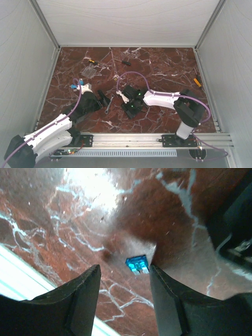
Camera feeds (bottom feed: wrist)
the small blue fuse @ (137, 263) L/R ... Right
